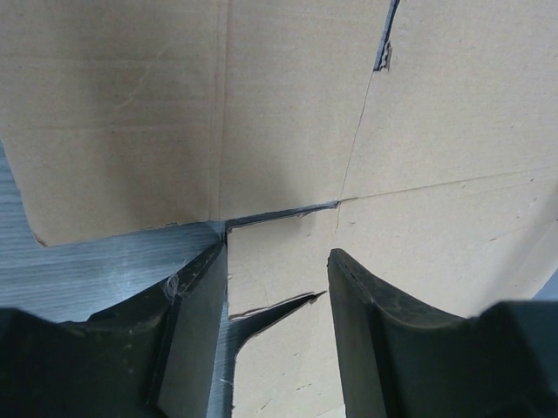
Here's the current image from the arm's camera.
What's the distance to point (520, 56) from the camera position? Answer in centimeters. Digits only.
16.8
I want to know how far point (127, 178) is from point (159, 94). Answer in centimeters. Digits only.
3.0
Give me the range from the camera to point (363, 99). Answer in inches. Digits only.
5.5
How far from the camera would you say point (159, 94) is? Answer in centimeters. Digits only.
10.5
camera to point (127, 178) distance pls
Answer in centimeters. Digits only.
11.5
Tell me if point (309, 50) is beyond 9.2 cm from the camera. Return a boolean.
True
